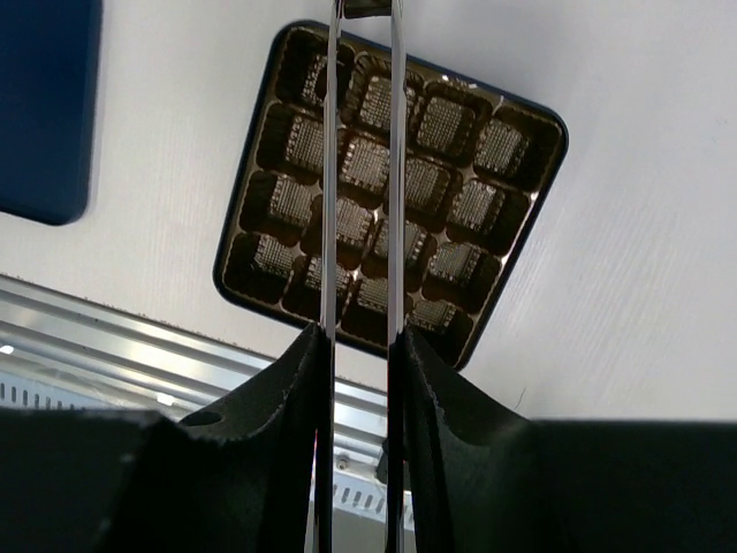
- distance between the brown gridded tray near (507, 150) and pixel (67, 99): 320 mm
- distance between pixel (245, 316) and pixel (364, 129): 177 mm
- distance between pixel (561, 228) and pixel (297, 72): 211 mm
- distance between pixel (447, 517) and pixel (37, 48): 410 mm
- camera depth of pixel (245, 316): 370 mm
